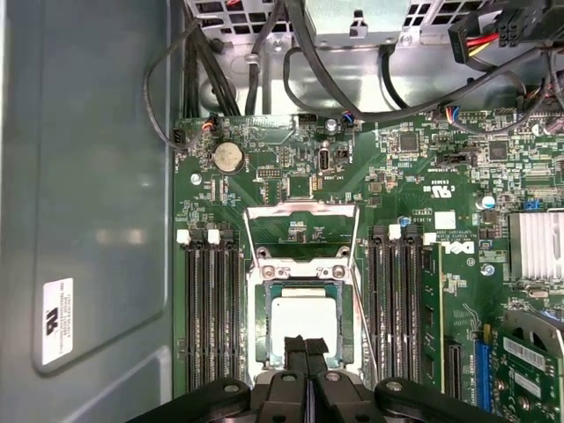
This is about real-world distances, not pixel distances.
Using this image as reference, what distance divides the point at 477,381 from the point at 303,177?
6.88 inches

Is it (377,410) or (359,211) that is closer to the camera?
(377,410)

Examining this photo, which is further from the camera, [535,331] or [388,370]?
[388,370]

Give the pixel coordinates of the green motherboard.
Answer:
[423, 189]

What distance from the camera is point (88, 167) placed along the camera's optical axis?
6.09 inches

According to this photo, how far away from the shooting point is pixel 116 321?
17.5 cm

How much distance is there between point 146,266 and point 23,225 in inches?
3.79

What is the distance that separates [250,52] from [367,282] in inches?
7.31

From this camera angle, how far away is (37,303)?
12.4 centimetres

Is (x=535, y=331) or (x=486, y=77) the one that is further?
(x=486, y=77)

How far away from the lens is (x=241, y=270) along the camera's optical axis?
0.24m

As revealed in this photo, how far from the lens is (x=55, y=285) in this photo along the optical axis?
13.3 centimetres

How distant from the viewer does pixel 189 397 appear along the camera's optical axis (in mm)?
96

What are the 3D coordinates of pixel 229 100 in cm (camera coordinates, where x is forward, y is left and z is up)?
(25.6, 3.9, 8.5)

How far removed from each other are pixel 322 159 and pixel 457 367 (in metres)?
0.16

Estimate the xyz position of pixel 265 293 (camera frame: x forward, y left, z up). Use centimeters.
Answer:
(23.5, 1.1, -5.2)

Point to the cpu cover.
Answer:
[301,209]

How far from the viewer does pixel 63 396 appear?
0.14 metres

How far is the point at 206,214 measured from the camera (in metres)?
0.24
